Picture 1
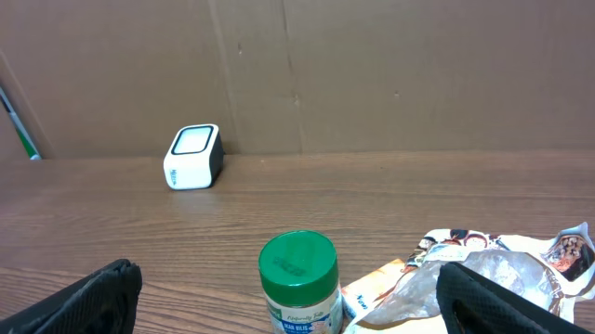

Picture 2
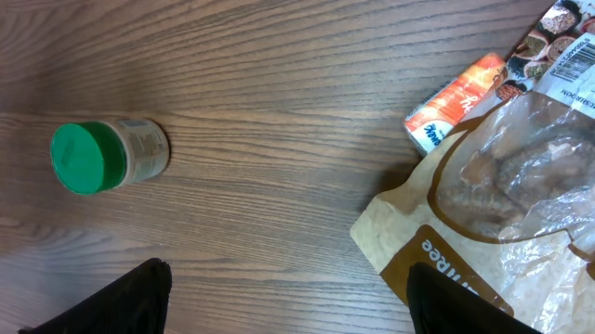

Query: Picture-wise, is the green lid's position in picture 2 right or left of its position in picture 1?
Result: Left
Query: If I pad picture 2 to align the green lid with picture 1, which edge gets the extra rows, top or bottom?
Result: Top
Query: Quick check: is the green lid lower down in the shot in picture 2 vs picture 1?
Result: No
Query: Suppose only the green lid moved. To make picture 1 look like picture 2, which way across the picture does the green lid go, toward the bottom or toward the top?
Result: Toward the top
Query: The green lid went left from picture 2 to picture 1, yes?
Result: No
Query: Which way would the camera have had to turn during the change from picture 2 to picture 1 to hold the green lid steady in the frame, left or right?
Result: Right
